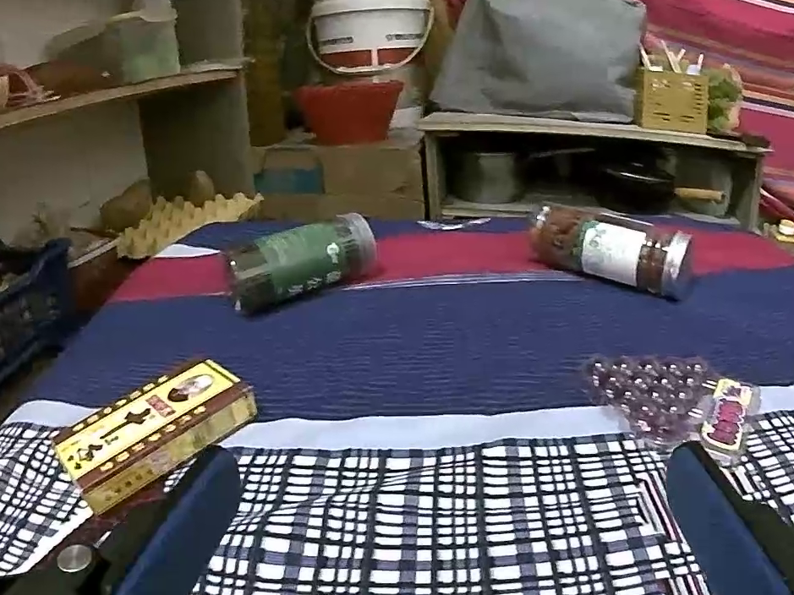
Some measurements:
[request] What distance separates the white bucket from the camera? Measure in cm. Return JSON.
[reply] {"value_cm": 108.5}
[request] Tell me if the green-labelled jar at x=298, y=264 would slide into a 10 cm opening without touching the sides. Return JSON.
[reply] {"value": true}
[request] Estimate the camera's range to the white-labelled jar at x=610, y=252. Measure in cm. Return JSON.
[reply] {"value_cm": 42.4}
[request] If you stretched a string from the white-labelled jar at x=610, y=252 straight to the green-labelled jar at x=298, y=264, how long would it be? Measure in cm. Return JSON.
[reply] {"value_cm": 25.7}
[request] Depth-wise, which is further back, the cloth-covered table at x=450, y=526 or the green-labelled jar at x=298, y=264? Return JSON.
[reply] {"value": "green-labelled jar"}
